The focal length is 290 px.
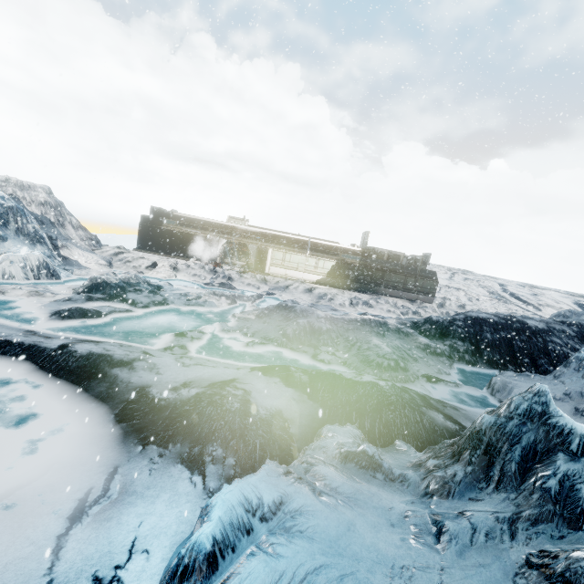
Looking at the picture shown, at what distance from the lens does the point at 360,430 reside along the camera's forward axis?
7.81 m

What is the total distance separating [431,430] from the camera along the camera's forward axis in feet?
26.9

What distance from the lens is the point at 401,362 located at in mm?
13305

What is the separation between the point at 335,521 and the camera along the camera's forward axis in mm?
4582

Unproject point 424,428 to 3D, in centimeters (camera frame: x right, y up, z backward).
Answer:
(371, -381, -816)

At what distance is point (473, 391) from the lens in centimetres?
1327

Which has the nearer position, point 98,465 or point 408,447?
point 98,465

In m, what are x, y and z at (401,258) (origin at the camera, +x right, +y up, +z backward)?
(12.36, 3.74, -32.81)

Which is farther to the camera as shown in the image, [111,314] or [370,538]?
[111,314]

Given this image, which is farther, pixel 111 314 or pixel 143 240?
pixel 143 240

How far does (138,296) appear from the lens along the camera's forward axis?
16703 millimetres

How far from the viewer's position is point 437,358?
634 inches

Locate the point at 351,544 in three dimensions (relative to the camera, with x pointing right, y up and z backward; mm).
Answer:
(860, -3632, -4203)

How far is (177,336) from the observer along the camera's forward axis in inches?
500

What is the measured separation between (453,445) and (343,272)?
26.5m

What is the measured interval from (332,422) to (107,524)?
5.25 meters

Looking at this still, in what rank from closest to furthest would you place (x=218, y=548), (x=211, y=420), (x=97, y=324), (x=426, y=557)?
(x=426, y=557) → (x=218, y=548) → (x=211, y=420) → (x=97, y=324)

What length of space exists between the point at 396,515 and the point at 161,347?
32.3 ft

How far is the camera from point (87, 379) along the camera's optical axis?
326 inches

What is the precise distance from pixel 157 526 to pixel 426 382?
1164 centimetres

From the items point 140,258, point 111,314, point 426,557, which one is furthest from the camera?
point 140,258

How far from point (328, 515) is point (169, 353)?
809cm

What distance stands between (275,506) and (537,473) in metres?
3.84
